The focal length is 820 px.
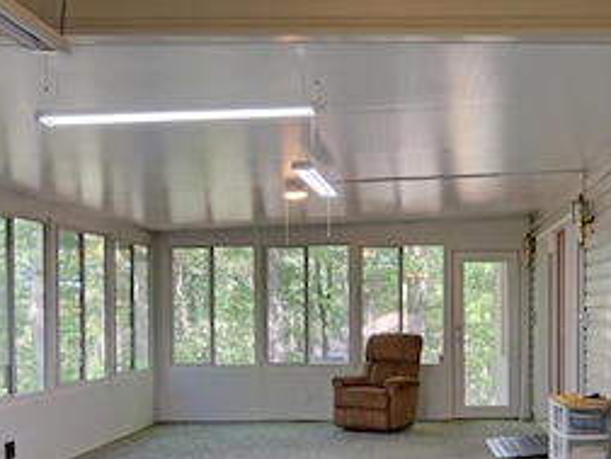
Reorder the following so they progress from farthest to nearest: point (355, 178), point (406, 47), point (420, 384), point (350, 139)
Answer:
1. point (420, 384)
2. point (355, 178)
3. point (350, 139)
4. point (406, 47)

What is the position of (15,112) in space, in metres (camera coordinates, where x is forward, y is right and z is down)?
(4.25, -1.45, -0.57)

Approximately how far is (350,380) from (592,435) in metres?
3.83

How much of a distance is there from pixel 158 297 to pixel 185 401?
131 cm

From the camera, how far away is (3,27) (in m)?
2.47

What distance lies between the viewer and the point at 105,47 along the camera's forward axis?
3.17 metres

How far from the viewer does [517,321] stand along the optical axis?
9559 millimetres

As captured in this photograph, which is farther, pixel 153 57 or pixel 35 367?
pixel 35 367

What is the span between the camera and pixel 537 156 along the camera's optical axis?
5.77 metres

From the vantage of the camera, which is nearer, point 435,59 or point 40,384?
point 435,59

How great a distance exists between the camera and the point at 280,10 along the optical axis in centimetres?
286

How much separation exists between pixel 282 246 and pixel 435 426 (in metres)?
2.82

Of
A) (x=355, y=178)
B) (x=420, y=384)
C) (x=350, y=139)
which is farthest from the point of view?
(x=420, y=384)

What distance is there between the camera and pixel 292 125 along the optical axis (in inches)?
182

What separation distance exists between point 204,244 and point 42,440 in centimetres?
373

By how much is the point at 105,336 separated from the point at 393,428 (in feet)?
10.4

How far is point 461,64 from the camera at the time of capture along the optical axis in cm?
357

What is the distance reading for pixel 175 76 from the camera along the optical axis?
3.71 meters

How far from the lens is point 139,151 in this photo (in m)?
5.24

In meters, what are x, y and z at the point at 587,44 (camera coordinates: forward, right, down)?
(3.12, 1.05, -0.67)

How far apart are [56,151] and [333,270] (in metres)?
5.24

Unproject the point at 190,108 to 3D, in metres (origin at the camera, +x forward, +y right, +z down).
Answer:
(4.18, -0.57, -0.59)

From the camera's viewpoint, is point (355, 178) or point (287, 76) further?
point (355, 178)
